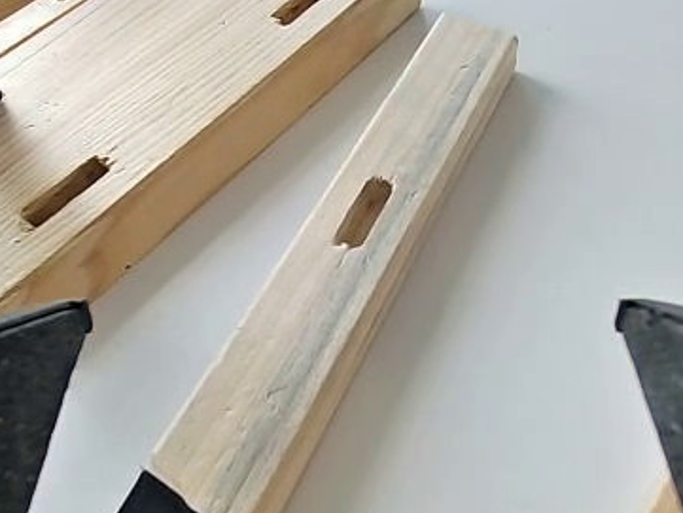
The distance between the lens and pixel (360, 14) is 24.8 cm.
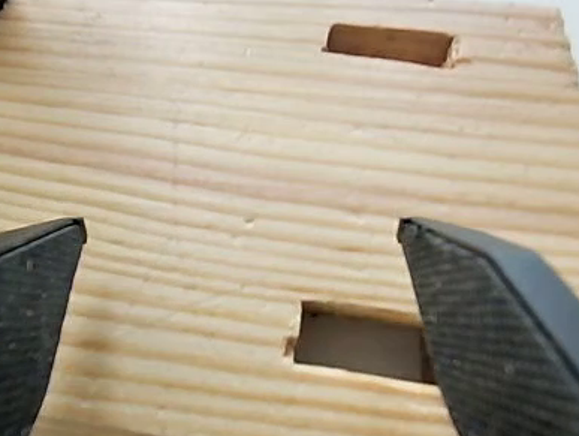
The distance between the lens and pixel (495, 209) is 11.8 cm.
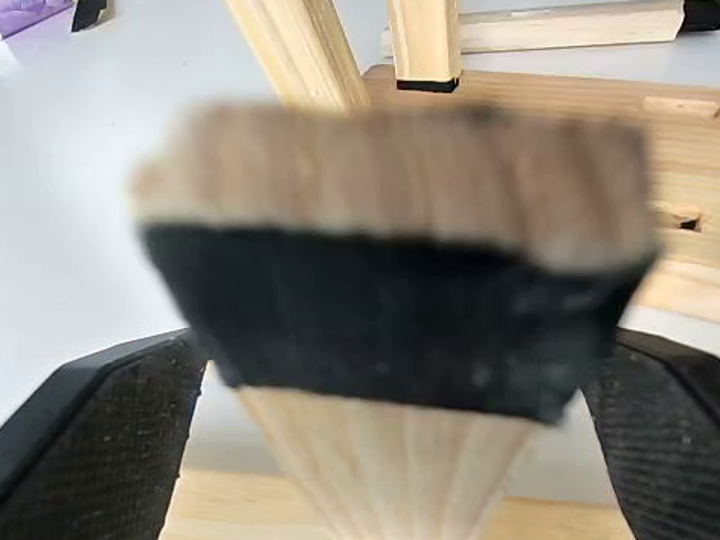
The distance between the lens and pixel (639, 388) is 7.1 cm.
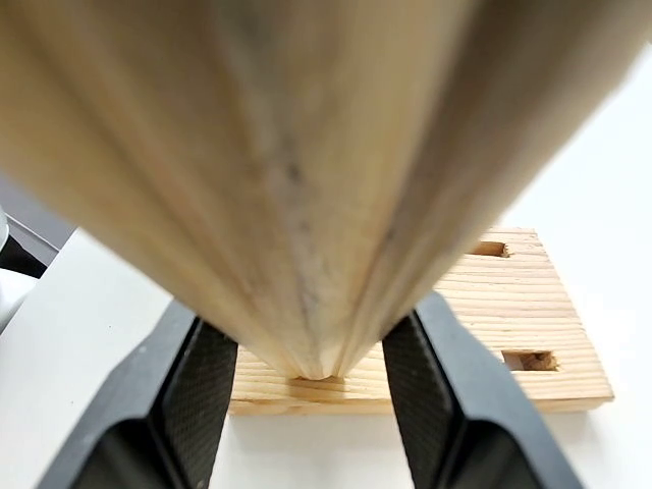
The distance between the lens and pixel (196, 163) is 4.5 cm.
